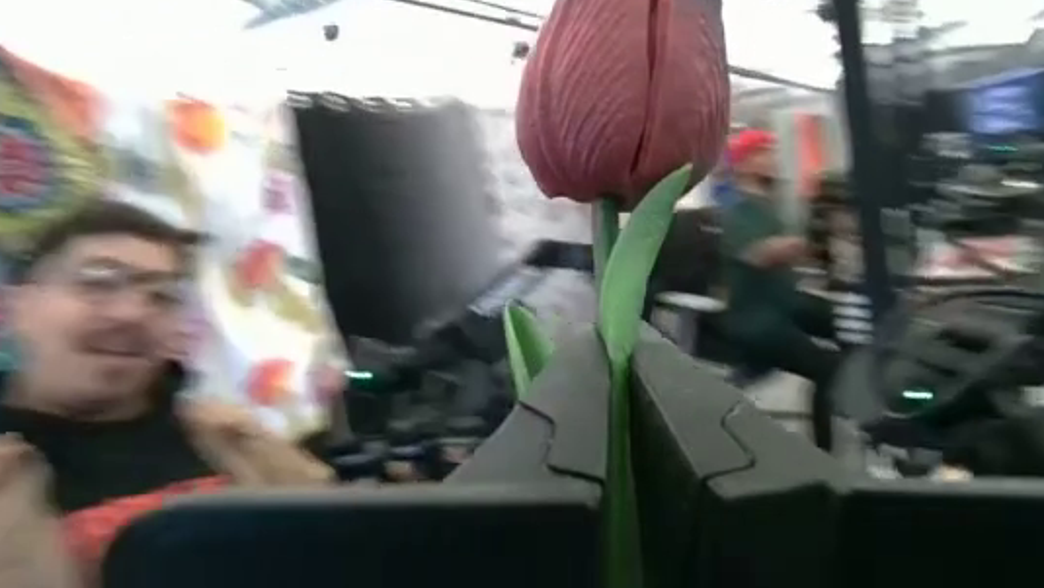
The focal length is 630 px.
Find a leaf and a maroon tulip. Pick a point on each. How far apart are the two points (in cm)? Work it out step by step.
Leaf: pixel (529, 348), depth ~ 12.7 cm
Maroon tulip: pixel (621, 112), depth ~ 10.8 cm
Gap across the image ~ 4.6 cm
Depth gap = 12.7 - 10.8 = 1.9 cm
Straight-line distance = sqrt(gap across the image**2 + depth gap**2) = sqrt(4.6**2 + 1.9**2) = 5.0 cm
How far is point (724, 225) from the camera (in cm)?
280.4
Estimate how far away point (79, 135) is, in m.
1.453
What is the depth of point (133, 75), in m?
1.595
